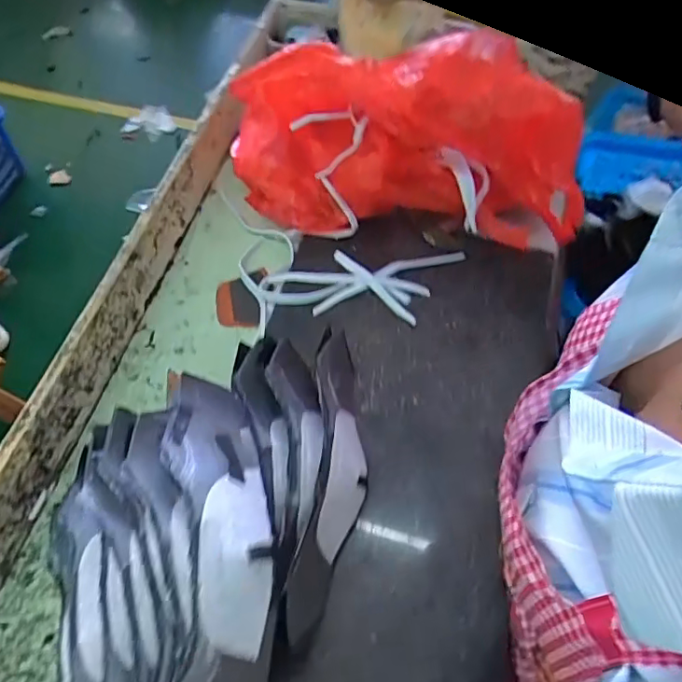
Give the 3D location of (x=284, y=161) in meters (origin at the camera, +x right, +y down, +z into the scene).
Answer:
(-0.074, -0.233, 0.730)

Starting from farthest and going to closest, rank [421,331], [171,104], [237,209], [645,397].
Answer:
[171,104] → [237,209] → [421,331] → [645,397]

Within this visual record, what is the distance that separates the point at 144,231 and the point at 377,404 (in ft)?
1.20

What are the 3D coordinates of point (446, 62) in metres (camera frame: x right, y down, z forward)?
(0.116, -0.306, 0.617)

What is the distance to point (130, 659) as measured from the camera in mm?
467

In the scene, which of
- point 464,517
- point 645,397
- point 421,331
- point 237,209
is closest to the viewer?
point 645,397

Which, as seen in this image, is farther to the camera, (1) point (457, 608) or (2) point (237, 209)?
(2) point (237, 209)

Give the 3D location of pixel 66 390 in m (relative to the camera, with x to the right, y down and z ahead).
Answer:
(-0.303, 0.054, 0.618)

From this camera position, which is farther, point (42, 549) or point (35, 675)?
point (42, 549)

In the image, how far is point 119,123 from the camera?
77.02 inches

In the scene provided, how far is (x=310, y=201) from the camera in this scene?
746mm

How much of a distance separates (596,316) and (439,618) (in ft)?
1.15

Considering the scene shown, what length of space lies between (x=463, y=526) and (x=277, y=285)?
1.225ft

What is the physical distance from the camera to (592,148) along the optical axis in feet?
3.37

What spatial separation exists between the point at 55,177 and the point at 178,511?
1772 mm

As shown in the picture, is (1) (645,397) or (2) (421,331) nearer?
(1) (645,397)

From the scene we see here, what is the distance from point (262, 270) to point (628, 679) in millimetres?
635

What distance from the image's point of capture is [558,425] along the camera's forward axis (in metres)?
0.33

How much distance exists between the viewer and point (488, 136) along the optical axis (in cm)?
64.9

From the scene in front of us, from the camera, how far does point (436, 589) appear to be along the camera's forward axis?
1.868ft

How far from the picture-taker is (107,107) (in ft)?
6.83

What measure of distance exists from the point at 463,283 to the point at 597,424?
1.608 ft

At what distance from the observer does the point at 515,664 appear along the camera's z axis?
54.8 cm
